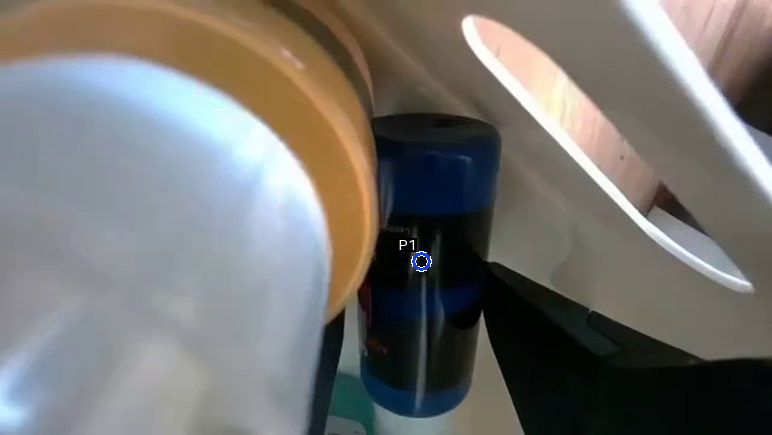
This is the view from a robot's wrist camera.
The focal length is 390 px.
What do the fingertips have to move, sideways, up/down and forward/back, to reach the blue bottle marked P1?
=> 2mm left / 16mm up / 20mm back
